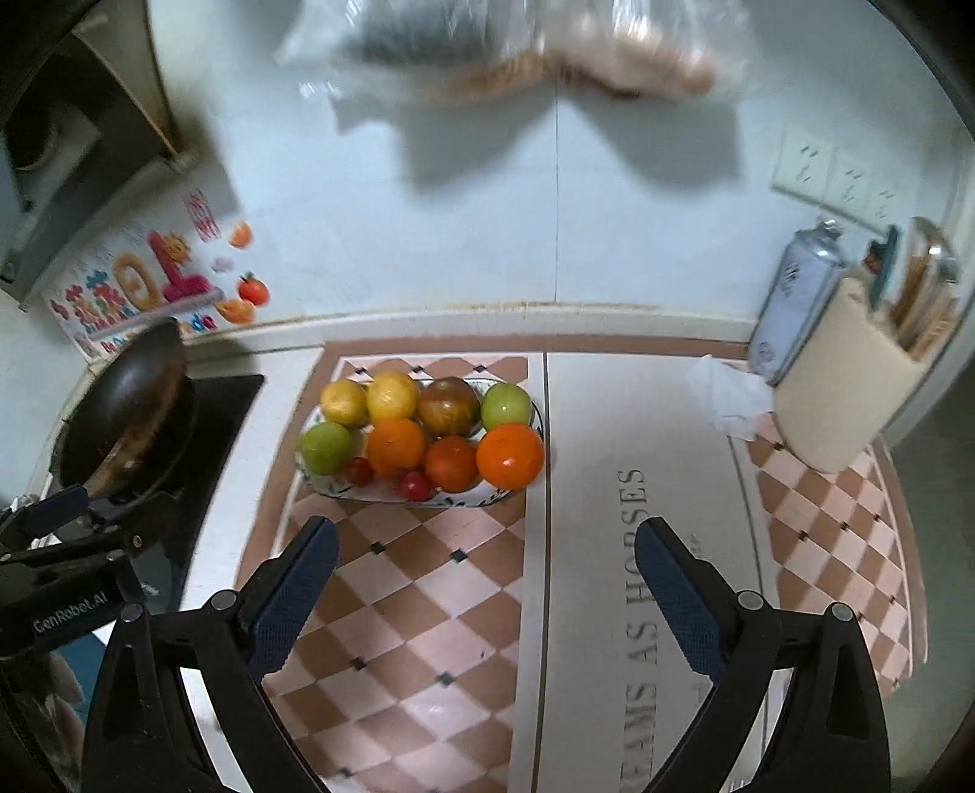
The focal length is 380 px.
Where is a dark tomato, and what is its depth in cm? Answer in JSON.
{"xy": [450, 406], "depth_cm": 36.7}
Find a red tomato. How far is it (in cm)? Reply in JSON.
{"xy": [453, 464], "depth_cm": 33.1}
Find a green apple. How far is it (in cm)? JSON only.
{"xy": [506, 406], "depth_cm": 36.1}
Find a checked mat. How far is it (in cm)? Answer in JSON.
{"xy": [427, 586], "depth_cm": 31.9}
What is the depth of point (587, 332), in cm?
49.3
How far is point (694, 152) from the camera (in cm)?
28.0
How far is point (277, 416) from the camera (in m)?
0.462
